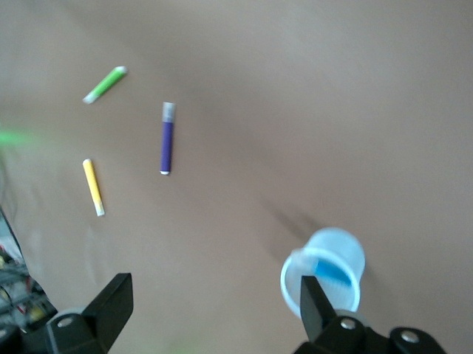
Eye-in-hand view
For the fingertips to meet the mid-blue marker seen at column 167, row 144, what sideways, vertical and forward/back shift is required?
1. 115 millimetres to the right, 80 millimetres up, 371 millimetres forward 2. 115 millimetres to the left, 80 millimetres up, 371 millimetres forward 3. 115 millimetres to the left, 80 millimetres down, 371 millimetres forward 4. 115 millimetres to the right, 80 millimetres down, 371 millimetres forward
2
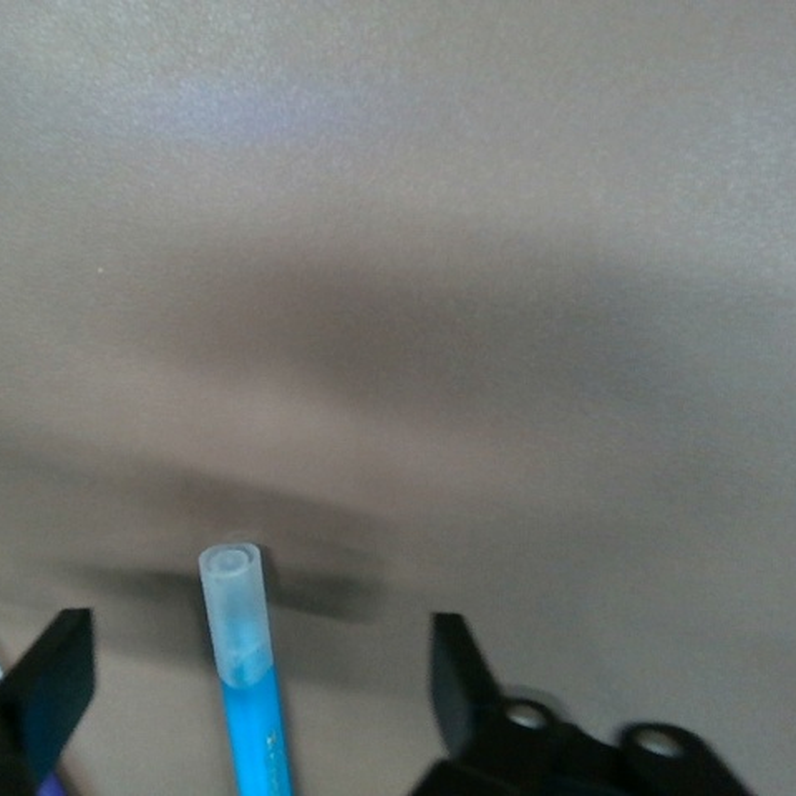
For the fingertips to meet the blue marker seen at column 246, row 674, what sideways, vertical and forward/back shift is required?
6 millimetres to the left, 13 millimetres down, 3 millimetres forward.
